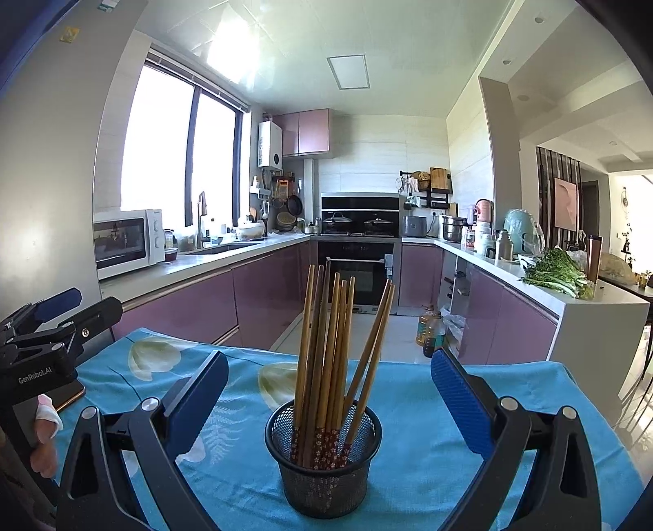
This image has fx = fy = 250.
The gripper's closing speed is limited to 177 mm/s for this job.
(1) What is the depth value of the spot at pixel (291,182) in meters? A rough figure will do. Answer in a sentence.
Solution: Along the camera's viewing axis, the spot at pixel (291,182) is 2.8 meters out.
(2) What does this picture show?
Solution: A kitchen with purple cabinets is seen behind a cloth-covered table holding a cup of chopsticks, with black and blue gripper jaws in the foreground.
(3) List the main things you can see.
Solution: Chopsticks, mesh holder, tablecloth, microwave, oven, cabinets, window, leafy greens, gripper
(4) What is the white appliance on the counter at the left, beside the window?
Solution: It is a microwave oven.
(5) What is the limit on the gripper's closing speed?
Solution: The gripper's closing speed is limited to 177 mm/s.
